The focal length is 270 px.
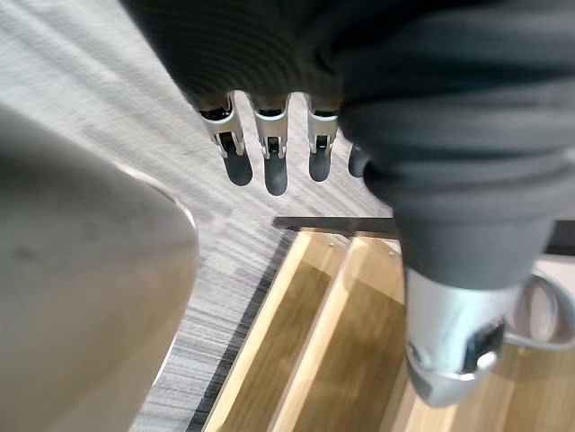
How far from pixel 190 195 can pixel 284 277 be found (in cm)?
25.2

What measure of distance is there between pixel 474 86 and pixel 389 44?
0.015m

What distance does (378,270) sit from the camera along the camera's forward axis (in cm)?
42.7

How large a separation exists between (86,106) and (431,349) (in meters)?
0.607

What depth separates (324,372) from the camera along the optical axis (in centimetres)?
38.3

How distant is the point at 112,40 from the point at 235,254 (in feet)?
1.497

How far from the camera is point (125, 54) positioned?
0.489m

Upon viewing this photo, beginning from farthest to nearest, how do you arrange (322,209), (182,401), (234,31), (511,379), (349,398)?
1. (322,209)
2. (182,401)
3. (349,398)
4. (511,379)
5. (234,31)

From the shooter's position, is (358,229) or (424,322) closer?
(424,322)

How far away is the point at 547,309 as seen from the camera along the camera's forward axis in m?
0.280

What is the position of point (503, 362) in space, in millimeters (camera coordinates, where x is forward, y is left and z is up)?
(305, -236, -159)

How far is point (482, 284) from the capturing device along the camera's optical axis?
0.056 metres

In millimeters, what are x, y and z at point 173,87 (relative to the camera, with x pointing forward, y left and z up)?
(526, 237, 262)

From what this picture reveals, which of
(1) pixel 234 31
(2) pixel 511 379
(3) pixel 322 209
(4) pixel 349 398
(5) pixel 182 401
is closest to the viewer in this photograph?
(1) pixel 234 31

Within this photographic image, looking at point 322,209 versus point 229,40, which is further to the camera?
point 322,209

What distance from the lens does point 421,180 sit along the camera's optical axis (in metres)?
0.052

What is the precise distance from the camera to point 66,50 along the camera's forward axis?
0.451 meters

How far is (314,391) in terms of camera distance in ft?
1.234

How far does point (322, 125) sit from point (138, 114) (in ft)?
1.618

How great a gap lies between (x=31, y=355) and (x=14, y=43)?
0.545 meters

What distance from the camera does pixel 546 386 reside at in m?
0.325

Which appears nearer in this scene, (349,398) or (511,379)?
(511,379)

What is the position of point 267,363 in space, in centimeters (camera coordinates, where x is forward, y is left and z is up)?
(53.0, 5.6, -27.7)
